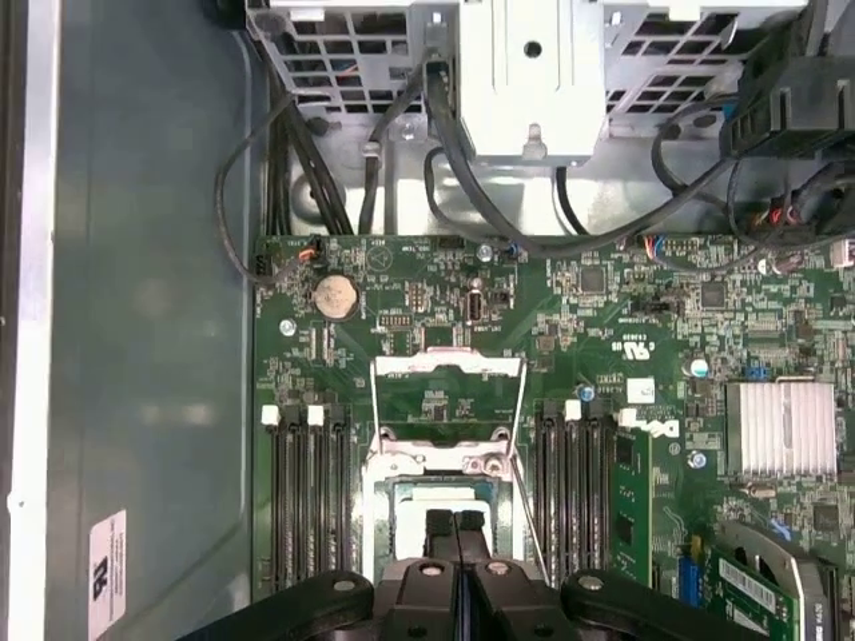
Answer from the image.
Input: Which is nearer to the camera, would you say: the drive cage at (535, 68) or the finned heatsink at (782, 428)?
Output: The drive cage is nearer.
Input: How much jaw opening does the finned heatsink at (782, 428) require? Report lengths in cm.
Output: Something like 4.9 centimetres.
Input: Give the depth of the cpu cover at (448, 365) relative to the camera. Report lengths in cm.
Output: The depth is 25.3 centimetres.
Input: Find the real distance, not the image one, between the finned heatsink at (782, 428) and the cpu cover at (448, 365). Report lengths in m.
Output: Roughly 0.157 metres.
